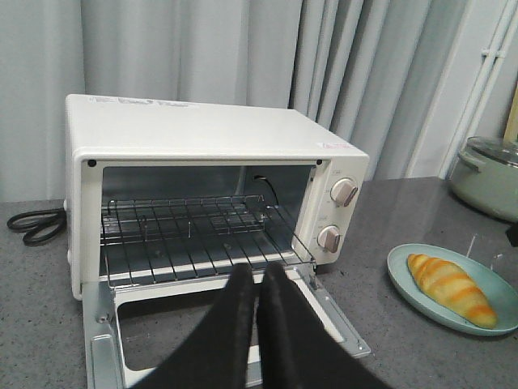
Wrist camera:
**On a centred gripper, which side is a bumper pad against the pale green plate at pixel (503, 297) least needed, left or right?**
left

**Relative to the pale green plate at pixel (503, 297), is steering to the right a move away from or toward it?**
toward

